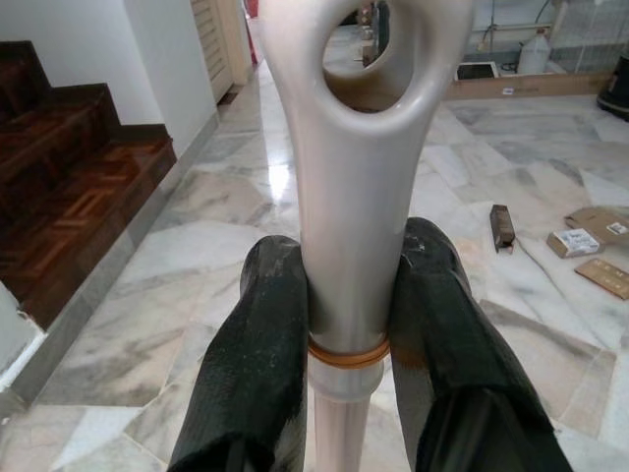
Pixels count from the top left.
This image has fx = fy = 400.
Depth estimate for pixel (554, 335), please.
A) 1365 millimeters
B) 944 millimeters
B) 944 millimeters
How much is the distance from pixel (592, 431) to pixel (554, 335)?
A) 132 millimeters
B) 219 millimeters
B) 219 millimeters
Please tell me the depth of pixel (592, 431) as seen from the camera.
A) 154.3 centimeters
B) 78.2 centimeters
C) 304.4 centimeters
B) 78.2 centimeters
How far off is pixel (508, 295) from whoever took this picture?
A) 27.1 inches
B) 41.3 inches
B) 41.3 inches
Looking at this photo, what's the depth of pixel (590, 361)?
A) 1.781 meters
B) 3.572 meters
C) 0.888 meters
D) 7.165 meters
C) 0.888 meters
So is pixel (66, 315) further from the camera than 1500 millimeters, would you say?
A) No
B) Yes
A) No
